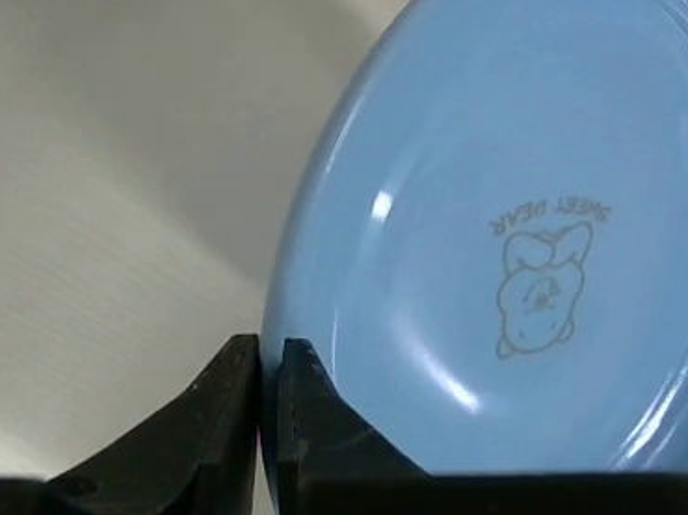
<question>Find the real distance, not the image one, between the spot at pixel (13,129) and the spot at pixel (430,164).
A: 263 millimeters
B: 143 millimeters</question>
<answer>B</answer>
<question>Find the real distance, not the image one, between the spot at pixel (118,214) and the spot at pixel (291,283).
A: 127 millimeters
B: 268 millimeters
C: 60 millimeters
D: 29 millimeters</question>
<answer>A</answer>
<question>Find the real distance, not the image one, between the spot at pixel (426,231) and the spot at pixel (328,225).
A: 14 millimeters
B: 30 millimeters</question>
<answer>B</answer>
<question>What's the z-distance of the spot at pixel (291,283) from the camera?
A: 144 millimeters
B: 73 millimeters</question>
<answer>A</answer>
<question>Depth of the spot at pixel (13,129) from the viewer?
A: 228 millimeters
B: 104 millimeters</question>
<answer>A</answer>
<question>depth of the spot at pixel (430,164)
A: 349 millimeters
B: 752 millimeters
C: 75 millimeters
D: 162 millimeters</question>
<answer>D</answer>
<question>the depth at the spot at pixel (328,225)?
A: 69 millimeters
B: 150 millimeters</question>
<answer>B</answer>
